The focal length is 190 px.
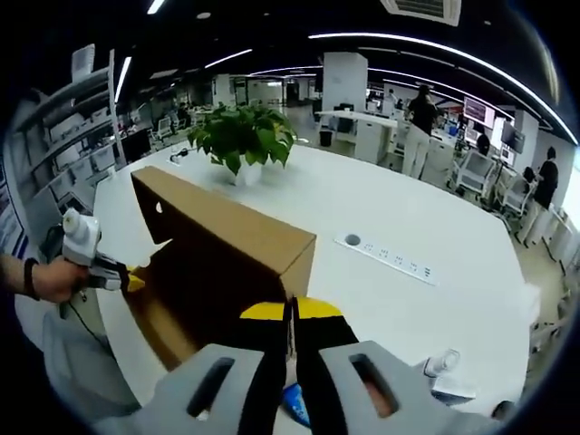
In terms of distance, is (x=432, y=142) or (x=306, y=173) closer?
(x=306, y=173)

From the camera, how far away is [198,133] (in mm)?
557

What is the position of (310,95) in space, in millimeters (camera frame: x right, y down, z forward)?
(589, -3620, 5018)

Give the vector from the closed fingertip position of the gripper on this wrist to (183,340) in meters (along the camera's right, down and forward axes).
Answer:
(-0.187, 0.151, 0.097)

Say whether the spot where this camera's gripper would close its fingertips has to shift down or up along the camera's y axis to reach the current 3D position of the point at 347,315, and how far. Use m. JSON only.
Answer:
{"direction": "down", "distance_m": 0.129}

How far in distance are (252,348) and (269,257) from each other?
1.71 inches

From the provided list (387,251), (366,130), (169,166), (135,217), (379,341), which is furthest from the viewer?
(366,130)

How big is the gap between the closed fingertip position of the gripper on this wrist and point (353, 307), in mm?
245

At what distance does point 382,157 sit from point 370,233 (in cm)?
304.6

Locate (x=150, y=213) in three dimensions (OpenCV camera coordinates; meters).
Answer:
(-0.239, -0.001, 0.262)

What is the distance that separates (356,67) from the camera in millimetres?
3834

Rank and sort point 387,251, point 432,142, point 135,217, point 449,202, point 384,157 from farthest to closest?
point 384,157, point 432,142, point 449,202, point 135,217, point 387,251

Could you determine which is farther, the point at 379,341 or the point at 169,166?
the point at 169,166

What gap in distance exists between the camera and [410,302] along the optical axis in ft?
1.003

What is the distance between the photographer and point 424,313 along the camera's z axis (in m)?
0.278

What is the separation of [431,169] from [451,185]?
419mm

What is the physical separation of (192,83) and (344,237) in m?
6.706

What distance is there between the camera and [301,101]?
525.3cm

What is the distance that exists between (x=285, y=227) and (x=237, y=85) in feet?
22.888

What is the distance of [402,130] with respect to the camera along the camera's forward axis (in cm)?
219.9

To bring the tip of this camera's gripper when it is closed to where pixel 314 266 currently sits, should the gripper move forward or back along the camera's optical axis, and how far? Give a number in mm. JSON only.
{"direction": "forward", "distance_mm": 270}

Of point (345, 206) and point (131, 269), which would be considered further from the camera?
point (345, 206)

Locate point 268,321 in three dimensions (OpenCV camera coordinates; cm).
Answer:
(-1.1, 5.1, 8.1)

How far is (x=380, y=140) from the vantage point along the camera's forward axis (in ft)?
8.470

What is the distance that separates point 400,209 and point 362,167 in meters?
0.355

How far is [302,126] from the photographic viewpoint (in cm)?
460.3

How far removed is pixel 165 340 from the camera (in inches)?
8.47
